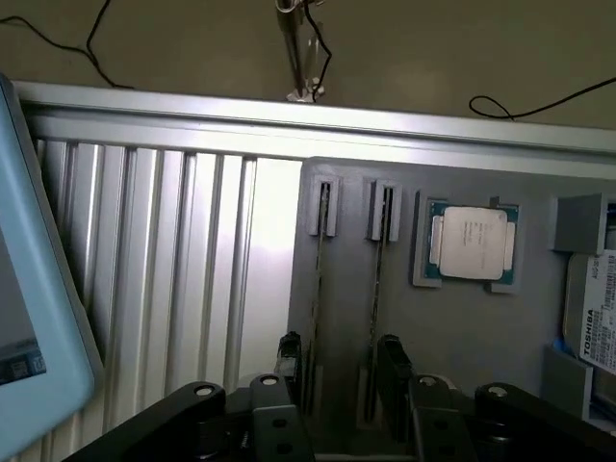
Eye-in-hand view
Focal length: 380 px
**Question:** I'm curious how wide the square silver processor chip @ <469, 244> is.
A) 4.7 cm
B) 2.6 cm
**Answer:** A) 4.7 cm

